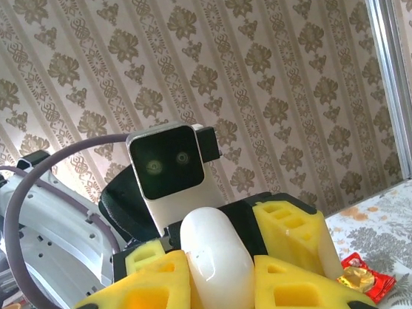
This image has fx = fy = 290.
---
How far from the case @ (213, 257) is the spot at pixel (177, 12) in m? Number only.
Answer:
0.676
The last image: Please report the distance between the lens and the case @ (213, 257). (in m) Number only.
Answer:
0.080
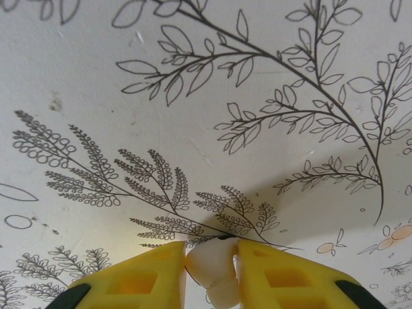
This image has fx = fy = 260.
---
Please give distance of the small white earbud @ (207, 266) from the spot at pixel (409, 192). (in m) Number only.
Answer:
0.087
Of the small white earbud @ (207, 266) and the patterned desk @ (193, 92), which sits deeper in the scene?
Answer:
small white earbud
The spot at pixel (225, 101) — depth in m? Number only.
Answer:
0.063
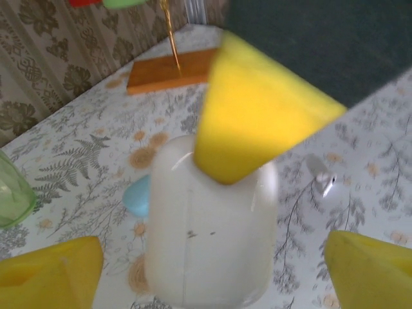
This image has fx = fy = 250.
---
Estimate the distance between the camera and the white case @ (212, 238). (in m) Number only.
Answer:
0.079
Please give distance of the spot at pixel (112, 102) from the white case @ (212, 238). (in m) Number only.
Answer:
0.488
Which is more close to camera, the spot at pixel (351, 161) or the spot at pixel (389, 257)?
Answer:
spot at pixel (389, 257)
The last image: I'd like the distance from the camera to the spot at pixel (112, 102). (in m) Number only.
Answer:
0.507
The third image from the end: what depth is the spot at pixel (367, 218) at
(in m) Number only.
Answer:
0.650
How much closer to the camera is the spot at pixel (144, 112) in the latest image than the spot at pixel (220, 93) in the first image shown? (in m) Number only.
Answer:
0.239
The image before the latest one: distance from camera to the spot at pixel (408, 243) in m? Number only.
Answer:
0.135
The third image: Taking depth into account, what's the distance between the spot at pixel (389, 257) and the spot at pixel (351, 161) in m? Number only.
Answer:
0.290
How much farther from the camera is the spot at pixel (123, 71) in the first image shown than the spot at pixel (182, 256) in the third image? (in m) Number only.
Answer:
0.590
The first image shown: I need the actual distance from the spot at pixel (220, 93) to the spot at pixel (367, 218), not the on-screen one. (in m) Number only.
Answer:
0.457
